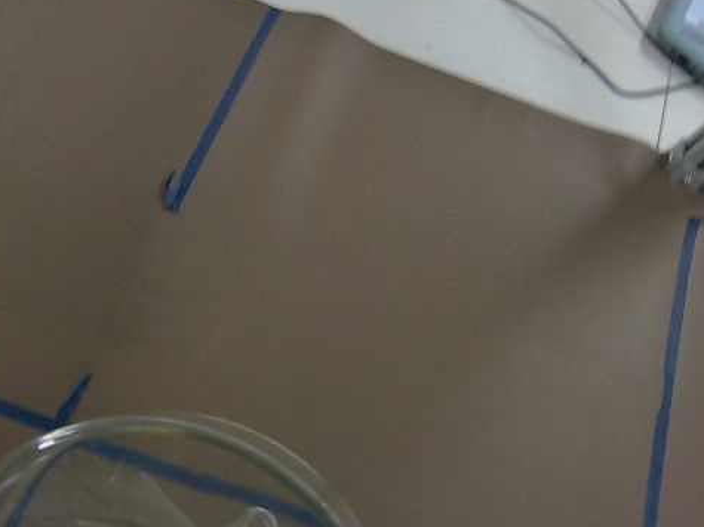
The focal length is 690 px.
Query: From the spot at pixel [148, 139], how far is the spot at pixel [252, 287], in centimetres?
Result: 14.6 centimetres
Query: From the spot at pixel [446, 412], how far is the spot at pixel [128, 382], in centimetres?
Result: 22.4 centimetres
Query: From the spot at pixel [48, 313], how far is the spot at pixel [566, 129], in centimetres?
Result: 45.7 centimetres
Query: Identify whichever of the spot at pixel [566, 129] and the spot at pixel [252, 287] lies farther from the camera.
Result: the spot at pixel [566, 129]
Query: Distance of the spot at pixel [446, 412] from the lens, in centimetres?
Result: 49.6 centimetres
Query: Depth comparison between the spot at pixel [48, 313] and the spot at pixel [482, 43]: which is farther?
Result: the spot at pixel [482, 43]
